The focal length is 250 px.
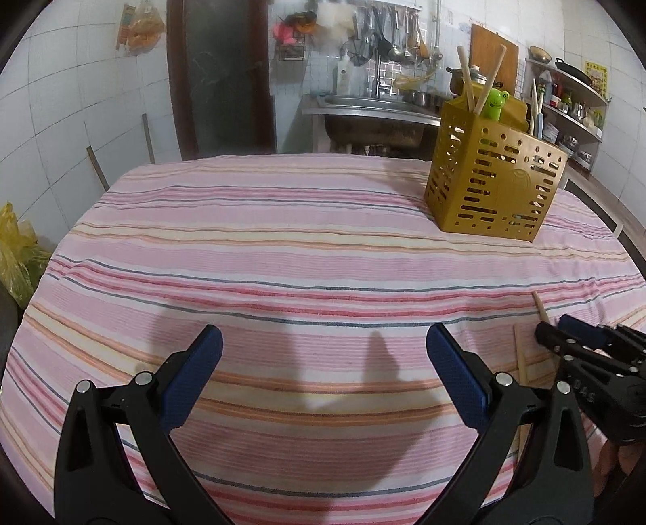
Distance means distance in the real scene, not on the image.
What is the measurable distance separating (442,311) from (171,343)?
0.629 ft

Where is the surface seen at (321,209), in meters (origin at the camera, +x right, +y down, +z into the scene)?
(-0.001, -0.049, 0.254)

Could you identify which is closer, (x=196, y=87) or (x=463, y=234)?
(x=463, y=234)

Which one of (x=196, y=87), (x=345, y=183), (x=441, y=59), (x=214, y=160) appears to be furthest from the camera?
(x=196, y=87)

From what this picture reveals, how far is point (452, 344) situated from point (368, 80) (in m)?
1.443

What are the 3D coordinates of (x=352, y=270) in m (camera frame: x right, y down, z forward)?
(0.023, 0.010, 0.194)

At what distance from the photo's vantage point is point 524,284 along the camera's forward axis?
182 millimetres

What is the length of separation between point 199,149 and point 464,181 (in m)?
1.640

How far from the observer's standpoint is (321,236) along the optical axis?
22.2 cm

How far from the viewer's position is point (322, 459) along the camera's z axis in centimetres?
9.6

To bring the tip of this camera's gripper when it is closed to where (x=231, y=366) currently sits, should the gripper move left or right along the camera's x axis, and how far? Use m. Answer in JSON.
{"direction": "left", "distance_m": 0.054}

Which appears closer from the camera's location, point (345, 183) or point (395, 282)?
point (395, 282)

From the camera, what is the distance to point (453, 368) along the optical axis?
8.2 cm

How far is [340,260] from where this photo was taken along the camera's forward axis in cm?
20.2

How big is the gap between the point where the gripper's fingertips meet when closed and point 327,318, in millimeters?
32

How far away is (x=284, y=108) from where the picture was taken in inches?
49.23

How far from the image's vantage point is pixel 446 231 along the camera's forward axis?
0.246 metres

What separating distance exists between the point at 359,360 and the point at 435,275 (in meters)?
0.100

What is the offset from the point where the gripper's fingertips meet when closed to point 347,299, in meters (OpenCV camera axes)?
(0.017, -0.005, 0.043)

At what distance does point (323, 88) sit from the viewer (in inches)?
46.15

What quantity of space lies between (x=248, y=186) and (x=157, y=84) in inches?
60.30

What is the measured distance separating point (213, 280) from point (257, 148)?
1463 mm

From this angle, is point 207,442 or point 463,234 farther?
point 463,234

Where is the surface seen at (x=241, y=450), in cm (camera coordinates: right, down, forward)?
(-4.2, 10.0, 9.6)

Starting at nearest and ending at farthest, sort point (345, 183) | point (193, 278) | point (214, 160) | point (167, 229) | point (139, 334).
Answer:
point (139, 334), point (193, 278), point (167, 229), point (345, 183), point (214, 160)

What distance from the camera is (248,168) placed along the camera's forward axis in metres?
0.329

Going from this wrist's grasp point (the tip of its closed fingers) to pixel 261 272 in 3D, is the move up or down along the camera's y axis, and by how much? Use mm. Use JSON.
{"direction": "up", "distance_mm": 23}
